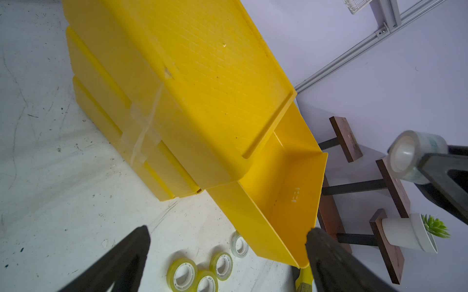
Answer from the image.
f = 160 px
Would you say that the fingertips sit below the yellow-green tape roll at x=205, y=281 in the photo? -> no
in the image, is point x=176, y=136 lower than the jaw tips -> no
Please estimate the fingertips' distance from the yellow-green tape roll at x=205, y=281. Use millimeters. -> 274 mm
